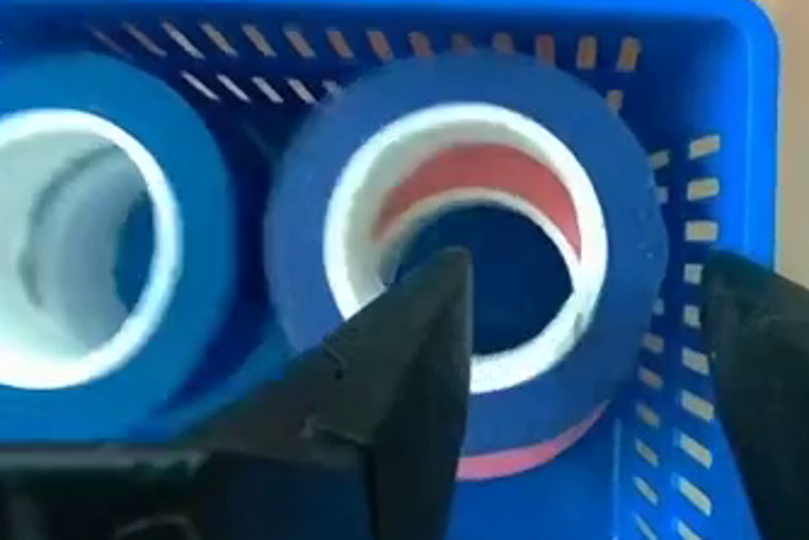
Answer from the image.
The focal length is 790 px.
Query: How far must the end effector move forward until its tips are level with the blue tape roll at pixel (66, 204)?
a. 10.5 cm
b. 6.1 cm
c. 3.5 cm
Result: c.
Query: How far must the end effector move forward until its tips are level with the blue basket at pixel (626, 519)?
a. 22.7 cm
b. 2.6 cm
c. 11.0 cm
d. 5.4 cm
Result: b.
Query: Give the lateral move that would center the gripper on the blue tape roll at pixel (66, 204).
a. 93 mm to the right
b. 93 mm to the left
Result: b.
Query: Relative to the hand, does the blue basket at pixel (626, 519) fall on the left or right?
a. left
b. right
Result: b.
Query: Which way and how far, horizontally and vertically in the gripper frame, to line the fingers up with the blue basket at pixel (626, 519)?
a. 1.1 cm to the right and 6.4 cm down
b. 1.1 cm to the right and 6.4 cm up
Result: a.
